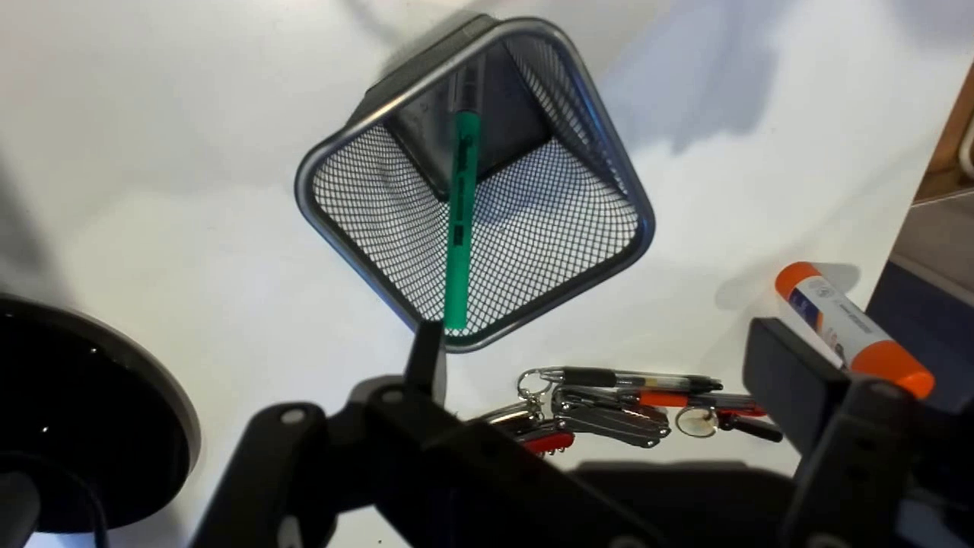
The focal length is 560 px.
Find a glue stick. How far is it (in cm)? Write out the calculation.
Position in the image: (870, 352)
Endpoints: (836, 352), (868, 317)
Apparent size = sqrt((868 - 836)^2 + (352 - 317)^2) = 47 px
Real size: about 2.6 cm
Distance = focal length * real size / apparent size = 560 * 2.6 / 47 = 31.0 cm
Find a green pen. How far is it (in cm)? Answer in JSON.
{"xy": [461, 92], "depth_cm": 24.8}
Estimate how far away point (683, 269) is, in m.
0.352
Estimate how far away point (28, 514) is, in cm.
31.8
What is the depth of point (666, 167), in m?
0.310
